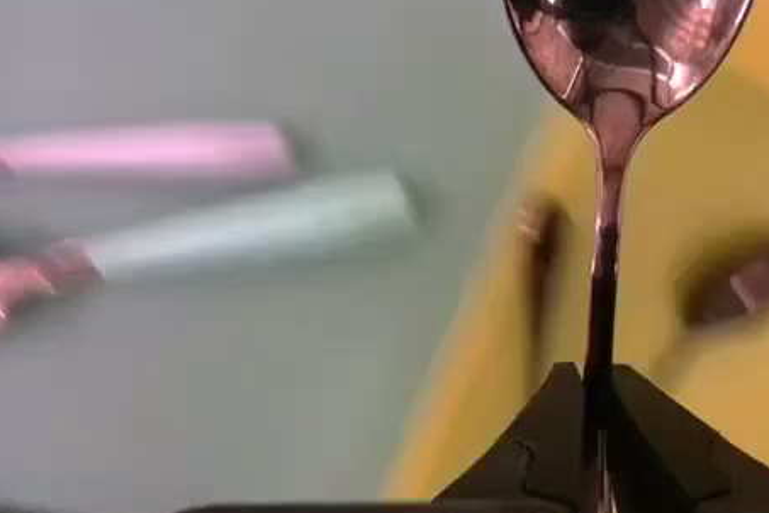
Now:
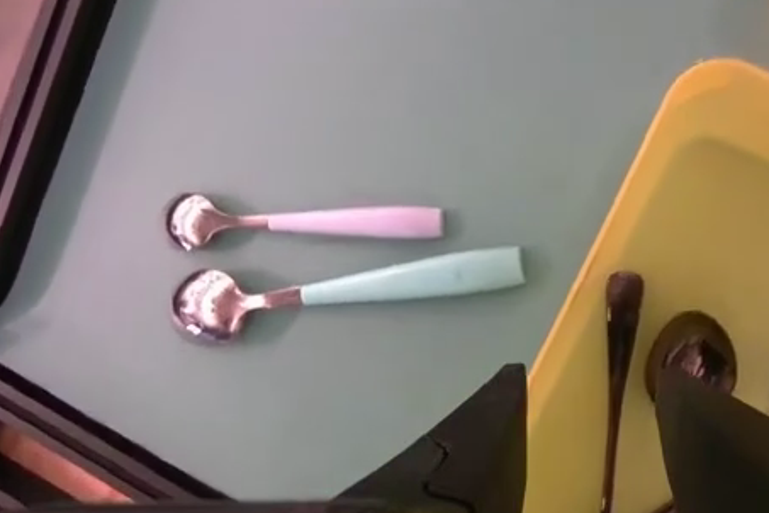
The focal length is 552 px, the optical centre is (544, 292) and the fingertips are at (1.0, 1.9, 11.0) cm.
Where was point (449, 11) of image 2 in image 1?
out of view
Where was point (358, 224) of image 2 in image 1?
[156, 155]
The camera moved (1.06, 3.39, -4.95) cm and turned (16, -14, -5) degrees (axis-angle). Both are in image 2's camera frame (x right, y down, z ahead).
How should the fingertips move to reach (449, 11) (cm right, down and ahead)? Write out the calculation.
Same point in image 1: out of view, so can't triangulate
Depth by eye ≈ 26.1 cm
Right of the camera ≈ -4.6 cm
Down from the camera ≈ -13.4 cm
Offset = (right, down, depth) − fingertips = (-4.6, -13.4, 26.1) − (1.0, 1.9, 11.0) = (-5.6, -15.3, 15.1) cm
Between the fingers? no
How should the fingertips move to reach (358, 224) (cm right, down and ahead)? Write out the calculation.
Same point in image 1: (156, 155)
Lens distortion: small
Corrected for the turn = (156, 155) rotated by (-16, 14, 5) degrees = (345, 296)
Shift in y = 296 − 224 = 72 px
Pixels from centre = 296 − 292 = 4 px
Depth = (focal length × move down − pixels from centre × move ahead) ÷ shift = (552 × 3.39 − 4 × (-4.95)) ÷ 72 = (1871.28 − (-19.8)) ÷ 72 = 1891.08 ÷ 72 = 26.3 cm
Right of the camera = (x − centre x) × depth ÷ focal length = (358 − 544) × 26.3 ÷ 552 = -8.9 cm
Down from the camera = (y − centre y) × depth ÷ focal length = (224 − 292) × 26.3 ÷ 552 = -3.2 cm
Offset = (right, down, depth) − fingertips = (-8.9, -3.2, 26.3) − (1.0, 1.9, 11.0) = (-9.9, -5.1, 15.3) cm
Between the fingers? no
